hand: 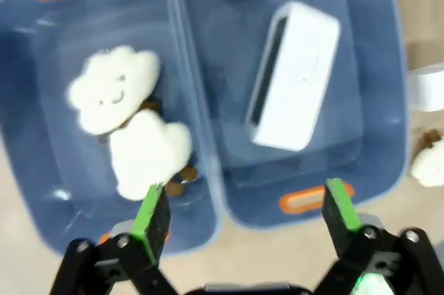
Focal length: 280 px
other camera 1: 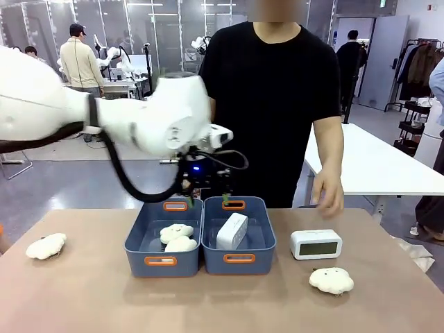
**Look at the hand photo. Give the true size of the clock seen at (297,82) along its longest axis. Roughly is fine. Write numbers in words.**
thirteen centimetres

